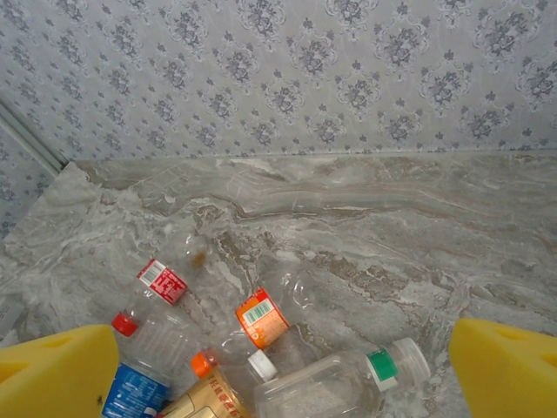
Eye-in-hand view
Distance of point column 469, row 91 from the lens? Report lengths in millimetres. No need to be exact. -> 459
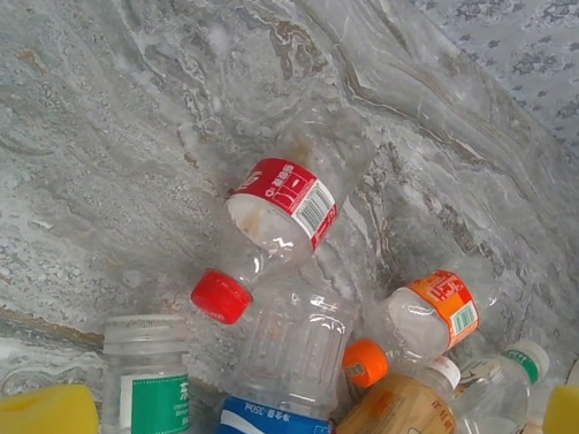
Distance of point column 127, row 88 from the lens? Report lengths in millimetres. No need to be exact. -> 276
